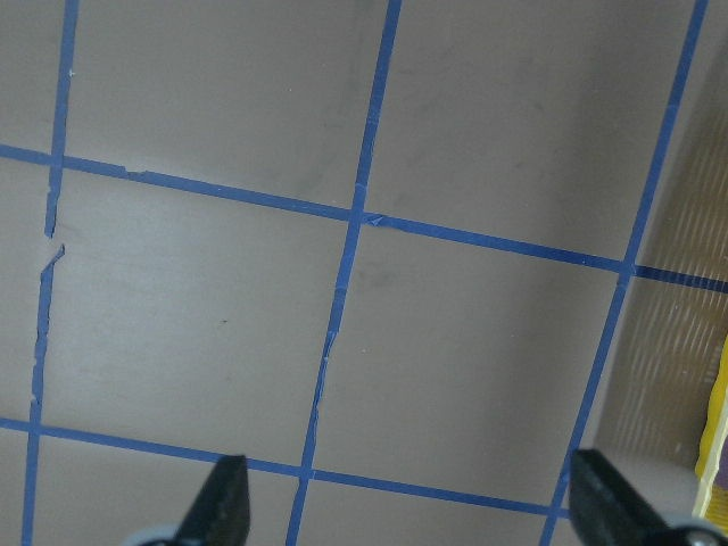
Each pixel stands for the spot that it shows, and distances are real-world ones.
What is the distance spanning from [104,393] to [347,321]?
0.737 feet

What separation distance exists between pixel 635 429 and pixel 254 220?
0.391 metres

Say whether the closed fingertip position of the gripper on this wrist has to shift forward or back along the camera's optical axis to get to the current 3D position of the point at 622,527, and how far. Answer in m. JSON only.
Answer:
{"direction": "back", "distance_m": 0.046}

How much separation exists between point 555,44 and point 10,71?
428 millimetres

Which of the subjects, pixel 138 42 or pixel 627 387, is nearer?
pixel 138 42

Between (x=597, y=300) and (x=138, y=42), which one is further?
(x=597, y=300)

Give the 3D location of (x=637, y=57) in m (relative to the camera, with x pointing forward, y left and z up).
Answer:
(0.420, -0.216, 0.172)

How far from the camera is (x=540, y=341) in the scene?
0.466m

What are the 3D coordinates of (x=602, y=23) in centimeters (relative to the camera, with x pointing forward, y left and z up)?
(41.4, -18.5, 19.6)

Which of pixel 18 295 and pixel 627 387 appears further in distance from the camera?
pixel 627 387

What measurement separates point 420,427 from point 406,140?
25.3 centimetres

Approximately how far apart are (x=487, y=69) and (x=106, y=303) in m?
0.369

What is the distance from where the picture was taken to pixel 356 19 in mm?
410

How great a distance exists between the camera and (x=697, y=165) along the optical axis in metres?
0.439

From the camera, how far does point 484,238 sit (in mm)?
447

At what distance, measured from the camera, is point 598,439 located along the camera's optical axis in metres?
0.486

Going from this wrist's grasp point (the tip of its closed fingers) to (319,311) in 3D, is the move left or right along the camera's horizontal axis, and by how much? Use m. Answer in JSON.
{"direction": "left", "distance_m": 0.053}

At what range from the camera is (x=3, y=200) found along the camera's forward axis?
0.431 m

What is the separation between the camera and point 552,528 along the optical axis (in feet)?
1.652

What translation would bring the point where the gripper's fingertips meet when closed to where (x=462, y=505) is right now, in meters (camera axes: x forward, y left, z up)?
(0.337, -0.078, -0.161)

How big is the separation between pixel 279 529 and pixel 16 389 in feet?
0.878

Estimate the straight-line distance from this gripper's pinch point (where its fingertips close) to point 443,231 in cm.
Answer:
30.4

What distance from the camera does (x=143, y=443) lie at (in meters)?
0.477

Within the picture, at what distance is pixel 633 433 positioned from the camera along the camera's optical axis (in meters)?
0.486

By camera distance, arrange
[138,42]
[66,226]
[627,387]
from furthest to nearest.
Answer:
1. [627,387]
2. [66,226]
3. [138,42]

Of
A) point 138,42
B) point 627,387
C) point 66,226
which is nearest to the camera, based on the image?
point 138,42

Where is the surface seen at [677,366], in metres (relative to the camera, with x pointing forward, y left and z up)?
(0.474, -0.279, -0.084)
